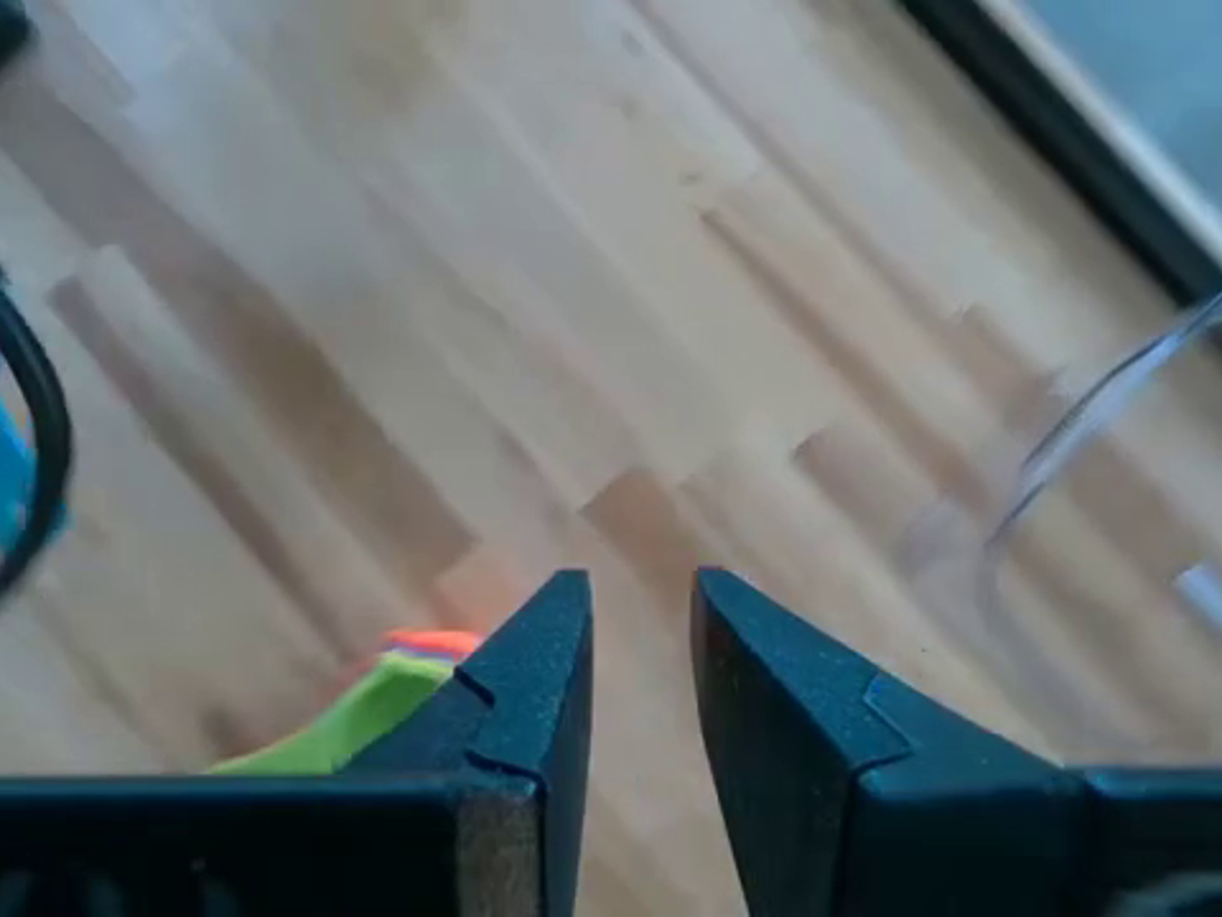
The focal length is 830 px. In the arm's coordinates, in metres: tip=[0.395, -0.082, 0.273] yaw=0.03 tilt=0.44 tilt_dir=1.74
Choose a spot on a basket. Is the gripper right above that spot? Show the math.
Basket: at (1118, 436)
Going straight down, the gripper lands at: (632, 545)
Offset right in the image ≈ 0.228 m
Offset up in the image ≈ 0.051 m
Image right, in the arm's axes = (cos(yaw), sin(yaw)) = (cos(0.03), sin(0.03)) = (1.000, 0.030)
Image up, in the arm's axes = (-sin(yaw), cos(yaw)) = (-0.030, 1.000)
Move = offset right * image right + offset up * image up = 0.228 * (1.000, 0.030) + 0.051 * (-0.030, 1.000) = (0.226, 0.058) m
Target = tip + move = (0.395, -0.082) + (0.226, 0.058) = (0.621, -0.024) m
Distance to move = sqrt(0.226^2 + 0.058^2) = 0.233 m
Lined up (within 0.02 m)? 0.233 >= 0.02, so no
